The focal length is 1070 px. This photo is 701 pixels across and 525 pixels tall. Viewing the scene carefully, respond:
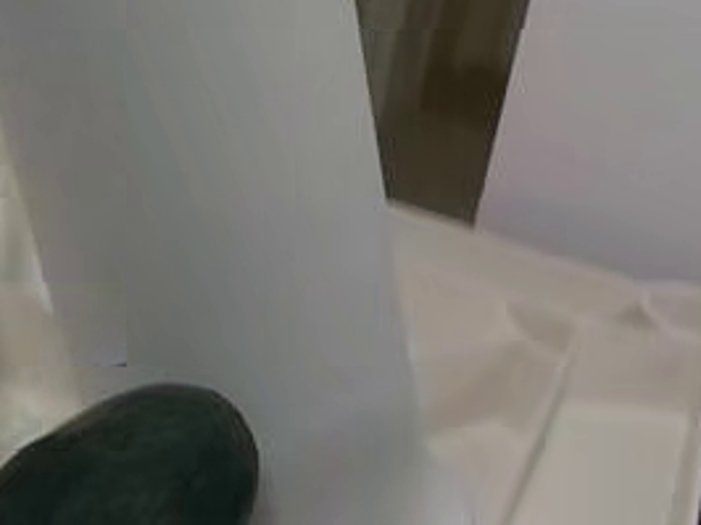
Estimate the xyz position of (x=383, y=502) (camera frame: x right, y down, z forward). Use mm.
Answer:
(4, 26, 115)

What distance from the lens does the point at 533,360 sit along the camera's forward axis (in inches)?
15.22

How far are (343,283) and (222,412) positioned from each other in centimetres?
2.5

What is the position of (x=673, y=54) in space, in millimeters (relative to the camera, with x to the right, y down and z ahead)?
(147, -95, 480)

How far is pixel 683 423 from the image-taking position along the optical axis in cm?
36.9

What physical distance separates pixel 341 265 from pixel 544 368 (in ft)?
0.93

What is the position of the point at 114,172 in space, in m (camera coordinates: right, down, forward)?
(-0.021, -0.008, 0.100)

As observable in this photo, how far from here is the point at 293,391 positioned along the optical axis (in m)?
0.11

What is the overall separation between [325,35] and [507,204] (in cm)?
43.8

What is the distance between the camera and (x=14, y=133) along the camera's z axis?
10.5cm

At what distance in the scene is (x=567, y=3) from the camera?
497 mm

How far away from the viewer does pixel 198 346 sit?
0.10m

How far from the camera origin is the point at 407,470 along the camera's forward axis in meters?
0.12

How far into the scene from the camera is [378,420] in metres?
0.12

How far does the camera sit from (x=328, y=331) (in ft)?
0.36

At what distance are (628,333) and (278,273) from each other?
0.33 meters
